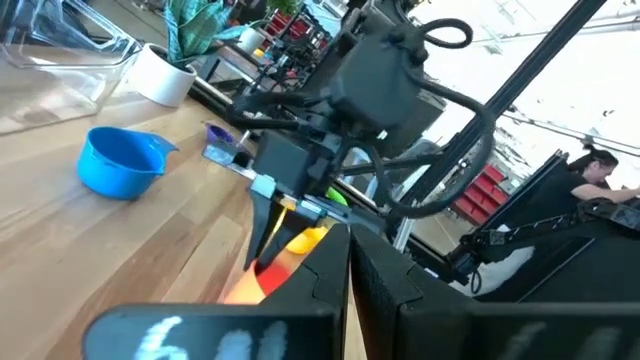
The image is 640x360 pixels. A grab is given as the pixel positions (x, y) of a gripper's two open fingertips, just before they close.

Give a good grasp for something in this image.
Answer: [[81, 142], [163, 181]]

